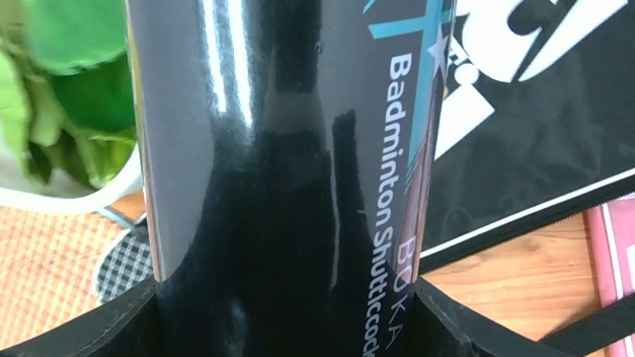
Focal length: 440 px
<question>side-to-side offset of the tube at column 290, row 69 from fingertips
I need it in cm.</question>
<answer>Right 0.7 centimetres.</answer>
<question>Find the depth of the tube at column 290, row 69.
[A] 7.0 centimetres [B] 13.5 centimetres [C] 26.1 centimetres [D] 3.6 centimetres</question>
<answer>[A] 7.0 centimetres</answer>
